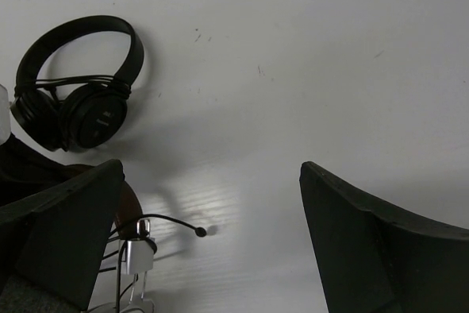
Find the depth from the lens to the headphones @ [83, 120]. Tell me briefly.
Depth: 302 mm.

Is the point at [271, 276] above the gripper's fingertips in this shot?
No.

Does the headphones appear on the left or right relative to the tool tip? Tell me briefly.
Left, no doubt.

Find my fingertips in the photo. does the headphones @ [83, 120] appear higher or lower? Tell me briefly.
The headphones @ [83, 120] is higher in the photo.

